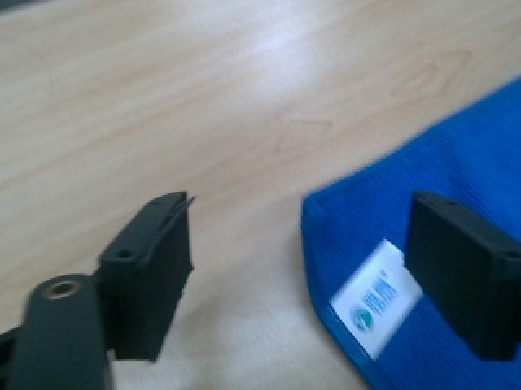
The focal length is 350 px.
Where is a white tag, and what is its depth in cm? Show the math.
Pixel: (373, 301)
Opposite edges: (354, 275), (402, 318)
Span in the image = √((402 - 354)² + (318 - 275)²) = 64 px
Real span ≈ 2.1 cm
Distance from the camera = focal length × real span / span in the image = 350 × 2.1 / 64 = 11.5 cm
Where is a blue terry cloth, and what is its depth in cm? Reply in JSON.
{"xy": [510, 158], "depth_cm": 15.5}
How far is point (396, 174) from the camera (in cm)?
15.0
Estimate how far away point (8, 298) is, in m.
0.125
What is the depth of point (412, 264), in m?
0.097
